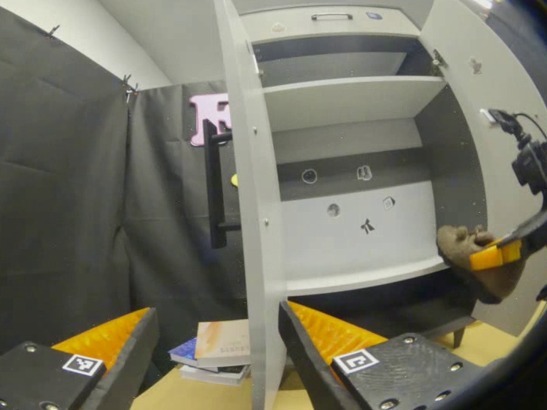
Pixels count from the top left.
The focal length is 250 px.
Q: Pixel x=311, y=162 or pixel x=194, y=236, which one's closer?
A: Pixel x=311, y=162, it seems.
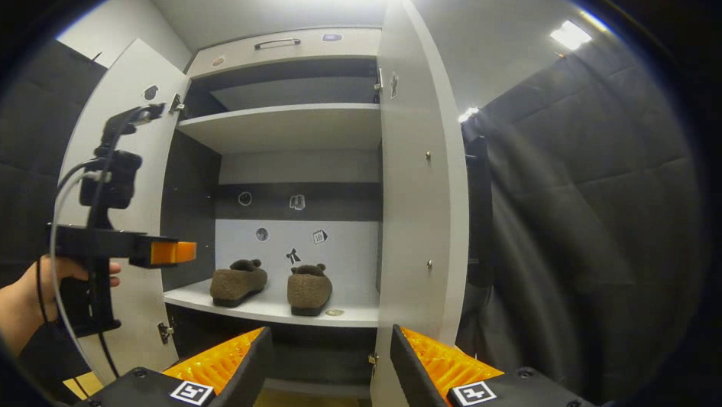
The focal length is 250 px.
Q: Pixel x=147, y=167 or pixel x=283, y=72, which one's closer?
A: Pixel x=147, y=167, it seems.
